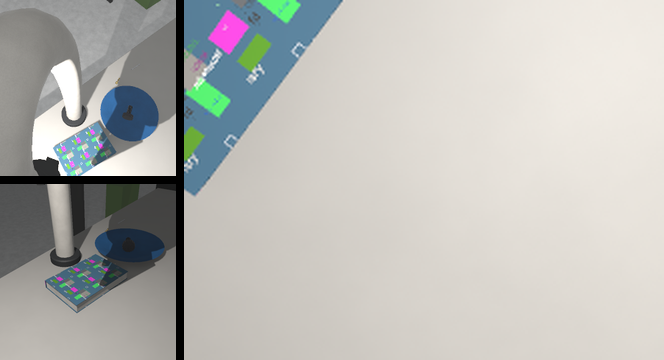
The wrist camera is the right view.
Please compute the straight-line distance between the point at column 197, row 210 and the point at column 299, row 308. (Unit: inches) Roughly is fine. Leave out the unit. 3
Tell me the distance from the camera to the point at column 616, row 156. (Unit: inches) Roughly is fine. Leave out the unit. 15
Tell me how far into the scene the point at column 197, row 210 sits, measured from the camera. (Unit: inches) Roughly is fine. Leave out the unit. 16
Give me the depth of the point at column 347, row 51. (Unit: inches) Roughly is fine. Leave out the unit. 15
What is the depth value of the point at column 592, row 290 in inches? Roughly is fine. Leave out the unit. 16
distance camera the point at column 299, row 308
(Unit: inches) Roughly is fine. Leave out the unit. 17
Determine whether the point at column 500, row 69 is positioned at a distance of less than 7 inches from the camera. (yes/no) no
